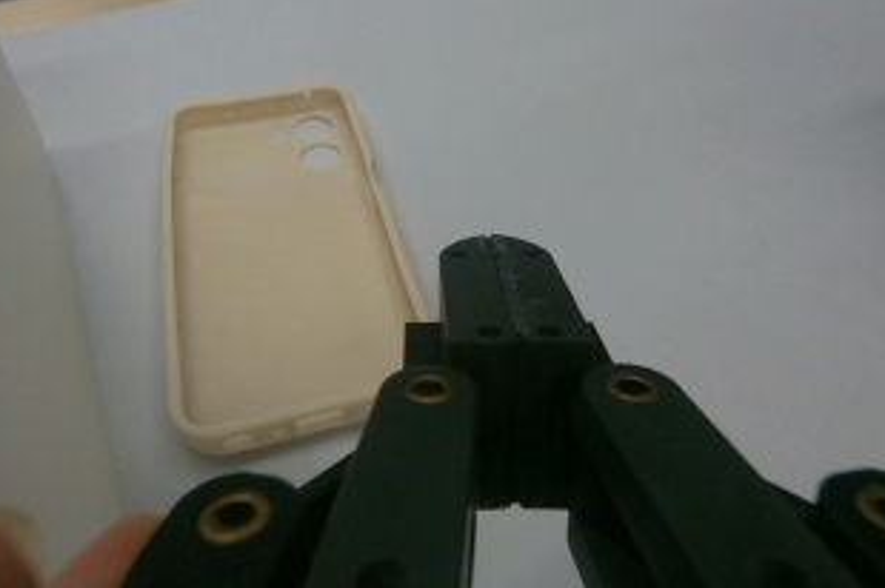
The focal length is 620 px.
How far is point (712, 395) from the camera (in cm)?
21.0
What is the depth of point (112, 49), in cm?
39.0
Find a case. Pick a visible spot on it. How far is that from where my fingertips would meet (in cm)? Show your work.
Where the fingertips would meet: pixel (491, 287), depth ≈ 11.4 cm
Case: pixel (264, 275), depth ≈ 24.7 cm
Forward = object depth − fingertip depth = 24.7 − 11.4 = 13.3 cm
Right of the fingertips ≈ -7.9 cm
Down from the fingertips ≈ 0.4 cm
Straight-line distance = √(forward² + right² + down²) = √(13.3² + (-7.9)² + 0.4²) = 15.5 cm
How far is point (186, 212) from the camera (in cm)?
27.4
